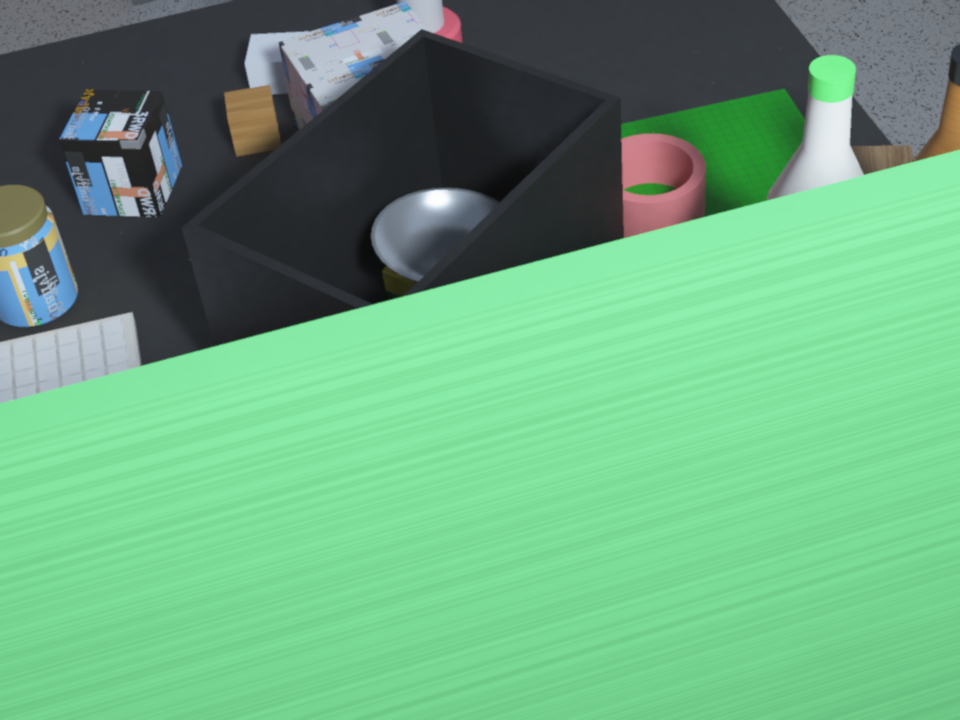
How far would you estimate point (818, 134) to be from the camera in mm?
1098

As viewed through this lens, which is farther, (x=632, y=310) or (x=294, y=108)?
(x=294, y=108)

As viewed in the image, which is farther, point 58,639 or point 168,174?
point 168,174

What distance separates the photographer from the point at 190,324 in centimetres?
139.5

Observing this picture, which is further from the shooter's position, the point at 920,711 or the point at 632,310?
the point at 920,711

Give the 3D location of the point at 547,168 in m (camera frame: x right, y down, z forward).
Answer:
(0.051, -0.146, 1.234)

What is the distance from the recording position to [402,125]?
1.40m

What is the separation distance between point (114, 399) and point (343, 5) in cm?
114.2

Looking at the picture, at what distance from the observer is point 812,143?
1.11 m

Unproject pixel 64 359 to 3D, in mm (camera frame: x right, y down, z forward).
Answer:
(-347, 0, 1352)

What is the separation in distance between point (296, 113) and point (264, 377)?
0.93m

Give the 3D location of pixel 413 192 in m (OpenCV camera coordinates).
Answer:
(-0.060, -0.150, 1.452)

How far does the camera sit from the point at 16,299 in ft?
4.52

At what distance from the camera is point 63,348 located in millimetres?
1362

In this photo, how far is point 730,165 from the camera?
1487 mm

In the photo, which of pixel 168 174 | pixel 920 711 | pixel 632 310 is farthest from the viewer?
pixel 168 174

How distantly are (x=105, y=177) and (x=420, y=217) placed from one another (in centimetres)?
30.3

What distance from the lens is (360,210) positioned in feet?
4.57

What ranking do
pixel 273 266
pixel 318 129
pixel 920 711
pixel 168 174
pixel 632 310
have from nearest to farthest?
1. pixel 632 310
2. pixel 920 711
3. pixel 273 266
4. pixel 318 129
5. pixel 168 174

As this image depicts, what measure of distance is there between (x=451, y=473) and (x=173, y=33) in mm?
1099

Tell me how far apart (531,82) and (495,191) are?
14.4cm

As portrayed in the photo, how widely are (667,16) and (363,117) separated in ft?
1.50

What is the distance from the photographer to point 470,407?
28.14 inches
